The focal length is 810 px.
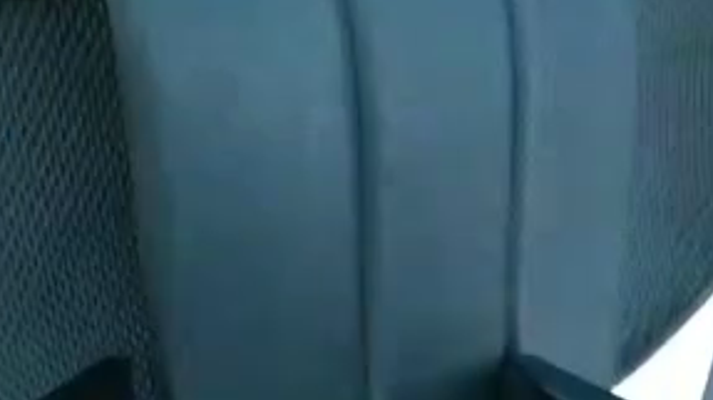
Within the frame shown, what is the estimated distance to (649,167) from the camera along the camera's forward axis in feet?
0.430

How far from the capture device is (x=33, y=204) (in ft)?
0.338

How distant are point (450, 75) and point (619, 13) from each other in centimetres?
2.8

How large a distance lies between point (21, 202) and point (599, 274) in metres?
0.079

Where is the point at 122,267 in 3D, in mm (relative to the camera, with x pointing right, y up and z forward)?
(-32, -9, 107)

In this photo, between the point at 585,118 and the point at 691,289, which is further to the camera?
the point at 691,289

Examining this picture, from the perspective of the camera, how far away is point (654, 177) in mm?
132

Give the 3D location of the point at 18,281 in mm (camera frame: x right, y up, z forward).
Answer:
(-46, -11, 105)

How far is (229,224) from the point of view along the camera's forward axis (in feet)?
0.283

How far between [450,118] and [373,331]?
2.7 centimetres

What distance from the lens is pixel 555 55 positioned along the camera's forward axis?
104mm

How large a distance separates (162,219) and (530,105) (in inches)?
1.87

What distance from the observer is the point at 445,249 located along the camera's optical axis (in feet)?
0.329

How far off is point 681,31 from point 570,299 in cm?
4.7

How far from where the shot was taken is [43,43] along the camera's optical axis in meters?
0.098

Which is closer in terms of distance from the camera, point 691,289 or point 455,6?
point 455,6

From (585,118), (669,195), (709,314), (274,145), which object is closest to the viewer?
(274,145)

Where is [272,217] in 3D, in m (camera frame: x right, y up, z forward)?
(-0.009, -0.002, 0.089)

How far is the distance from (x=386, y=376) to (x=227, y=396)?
2.1 cm

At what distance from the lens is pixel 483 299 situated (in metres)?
0.105

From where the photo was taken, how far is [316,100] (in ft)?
0.293

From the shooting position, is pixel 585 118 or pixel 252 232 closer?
pixel 252 232

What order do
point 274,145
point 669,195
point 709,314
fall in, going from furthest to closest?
point 709,314
point 669,195
point 274,145
